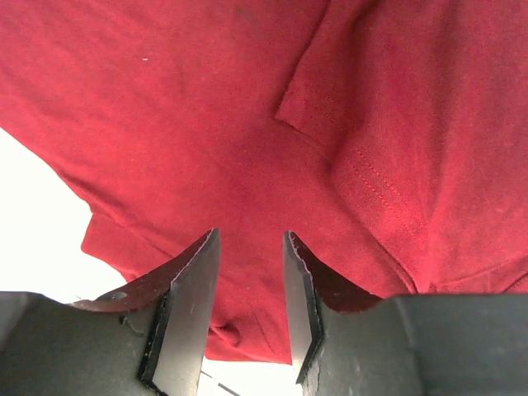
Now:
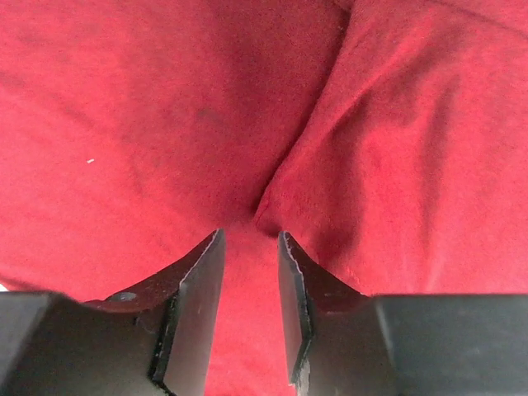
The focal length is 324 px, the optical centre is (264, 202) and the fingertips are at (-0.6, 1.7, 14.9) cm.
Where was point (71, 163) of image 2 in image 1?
[130, 62]
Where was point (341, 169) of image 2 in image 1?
[355, 63]
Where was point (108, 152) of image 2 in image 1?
[160, 50]
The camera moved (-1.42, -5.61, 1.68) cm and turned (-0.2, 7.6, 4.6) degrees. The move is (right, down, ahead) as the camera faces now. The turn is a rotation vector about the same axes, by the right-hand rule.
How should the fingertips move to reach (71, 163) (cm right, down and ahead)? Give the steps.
Match in image 1: (130, 62)
Lens distortion: small
With the camera's turn undone = (130, 62) rotated by (0.2, -7.6, -4.6) degrees = (64, 65)
Shift in y = 65 − 163 = -98 px
Pixels from centre = 65 − 202 = -137 px
Depth = (focal length × move down − pixels from centre × move ahead) / shift = (324 × (-5.61) − (-137) × 1.68) / (-98) = (-1817.64 − (-230.16)) / (-98) = -1587.48 / (-98) = 16.2 cm
Right of the camera ≈ -9.8 cm
Down from the camera ≈ -2.0 cm
Offset = (right, down, depth) − fingertips = (-9.8, -2.0, 16.2) − (-0.6, 1.7, 14.9) = (-9.2, -3.7, 1.3) cm
Would closing now pinch that exact spot? no
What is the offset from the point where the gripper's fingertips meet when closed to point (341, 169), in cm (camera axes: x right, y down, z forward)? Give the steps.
Match in image 1: (355, 63)
Lens distortion: small
With the camera's turn undone = (355, 63) rotated by (0.2, -7.6, -4.6) degrees = (299, 60)
Shift in y = 60 − 169 = -109 px
Pixels from centre = 60 − 202 = -142 px
Depth = (focal length × move down − pixels from centre × move ahead) / shift = (324 × (-5.61) − (-142) × 1.68) / (-109) = (-1817.64 − (-238.56)) / (-109) = -1579.08 / (-109) = 14.5 cm
Right of the camera = (x − centre x) × depth / focal length = (341 − 264) × 14.5 / 324 = 3.4 cm
Down from the camera = (y − centre y) × depth / focal length = (169 − 202) × 14.5 / 324 = -1.5 cm
Offset = (right, down, depth) − fingertips = (3.4, -1.5, 14.5) − (-0.6, 1.7, 14.9) = (4.0, -3.2, -0.4) cm
Would closing now pinch that exact spot? no
